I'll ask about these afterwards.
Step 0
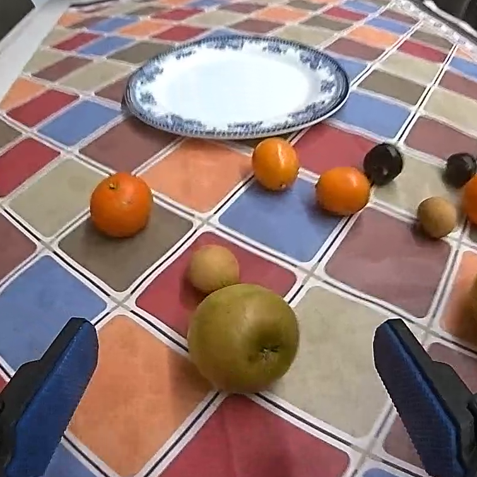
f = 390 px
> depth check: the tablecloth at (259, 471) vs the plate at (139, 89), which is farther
the plate
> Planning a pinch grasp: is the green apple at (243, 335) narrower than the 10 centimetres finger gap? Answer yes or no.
yes
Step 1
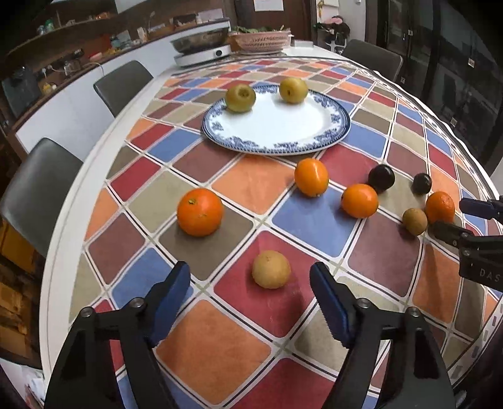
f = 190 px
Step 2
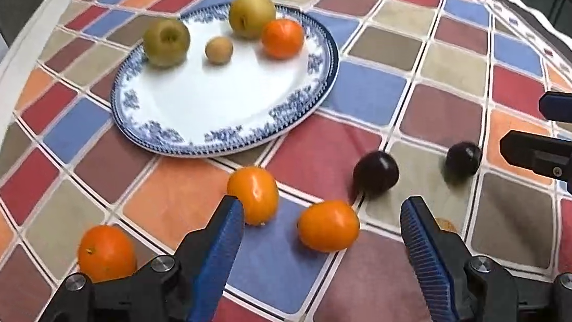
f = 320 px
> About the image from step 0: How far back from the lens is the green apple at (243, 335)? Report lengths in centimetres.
15.0 centimetres or so.
